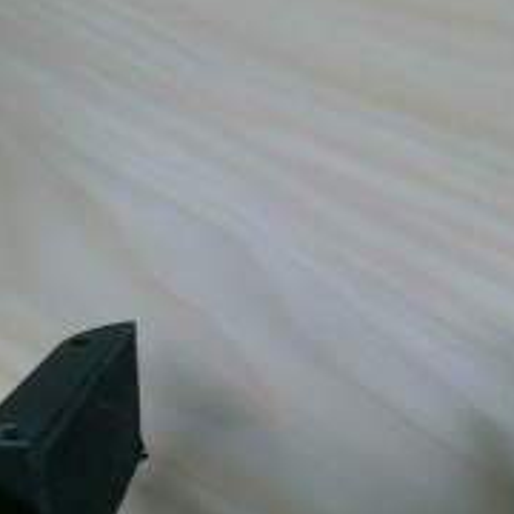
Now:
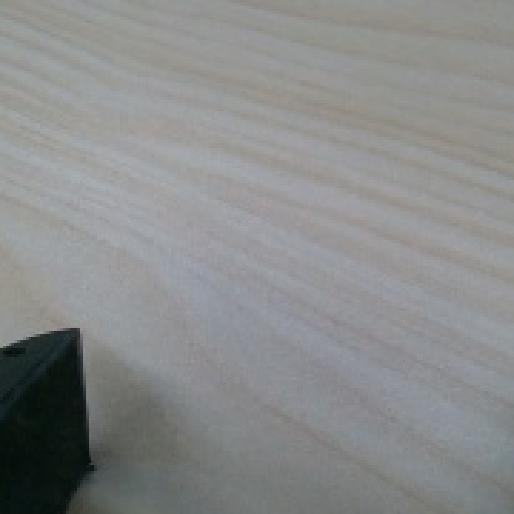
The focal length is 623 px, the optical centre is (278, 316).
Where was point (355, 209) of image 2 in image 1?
[431, 199]
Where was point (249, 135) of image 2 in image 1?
[335, 122]
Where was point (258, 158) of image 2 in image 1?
[342, 144]
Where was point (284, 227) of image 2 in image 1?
[365, 212]
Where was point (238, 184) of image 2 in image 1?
[323, 168]
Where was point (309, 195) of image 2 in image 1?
[389, 183]
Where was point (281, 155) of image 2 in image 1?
[364, 143]
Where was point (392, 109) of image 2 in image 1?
[470, 103]
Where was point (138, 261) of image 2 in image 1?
[232, 236]
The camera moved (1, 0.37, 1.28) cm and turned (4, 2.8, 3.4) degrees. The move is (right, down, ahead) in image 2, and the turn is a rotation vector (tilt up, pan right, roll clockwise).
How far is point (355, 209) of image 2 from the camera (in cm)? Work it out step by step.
Same point in image 1: (431, 199)
Lens distortion: small
Corrected for the turn = (431, 199) rotated by (-4, -2.8, -3.4) degrees = (392, 237)
Shift in x = 392 - 355 = 37 px
Pixels from centre = 392 - 278 = 114 px
Depth = (focal length × move right - pixels from centre × move ahead) / shift = (623 × 1 - 114 × 1.28) / 37 = (623 - 145.92) / 37 = 477.08 / 37 = 12.9 cm
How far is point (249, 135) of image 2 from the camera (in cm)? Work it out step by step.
Same point in image 1: (335, 122)
Lens distortion: small
Corrected for the turn = (335, 122) rotated by (-4, -2.8, -3.4) degrees = (294, 167)
Shift in x = 294 - 249 = 45 px
Pixels from centre = 294 - 278 = 16 px
Depth = (focal length × move right - pixels from centre × move ahead) / shift = (623 × 1 - 16 × 1.28) / 45 = (623 - 20.48) / 45 = 602.52 / 45 = 13.4 cm
